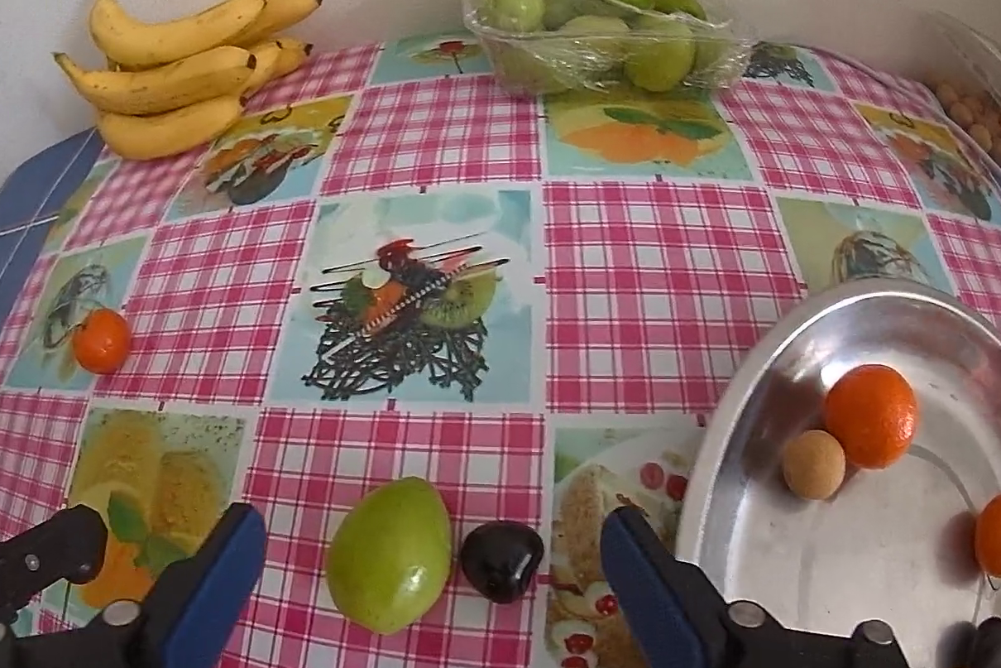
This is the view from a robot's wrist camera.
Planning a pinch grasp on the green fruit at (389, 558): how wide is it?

3.8 cm

